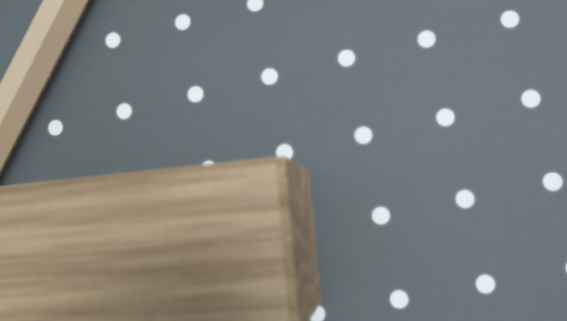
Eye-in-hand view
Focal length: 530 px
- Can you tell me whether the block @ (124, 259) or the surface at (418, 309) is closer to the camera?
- The block @ (124, 259)
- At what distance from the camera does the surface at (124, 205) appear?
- About 3.6 inches
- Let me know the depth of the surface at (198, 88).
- About 5.1 inches
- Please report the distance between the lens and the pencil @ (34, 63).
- About 5.0 inches
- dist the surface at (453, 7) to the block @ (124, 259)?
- About 3.5 inches
